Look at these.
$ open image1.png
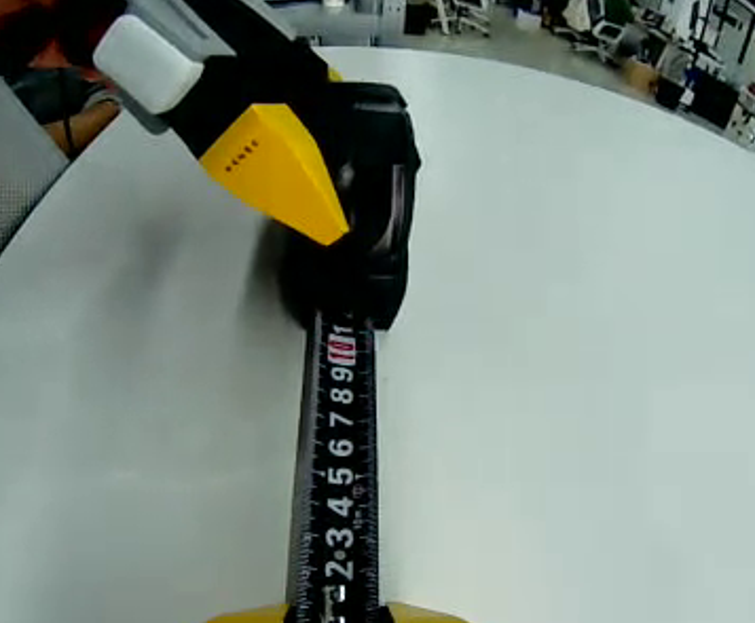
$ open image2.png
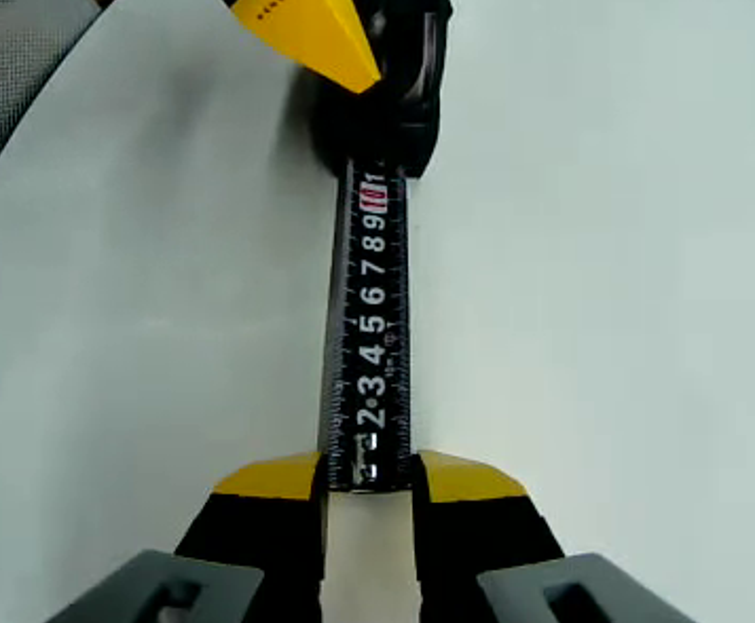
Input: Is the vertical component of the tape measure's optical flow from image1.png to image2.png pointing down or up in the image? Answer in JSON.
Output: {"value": "up"}
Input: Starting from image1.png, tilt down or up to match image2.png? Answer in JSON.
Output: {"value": "down"}
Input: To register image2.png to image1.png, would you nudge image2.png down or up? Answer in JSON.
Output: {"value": "down"}
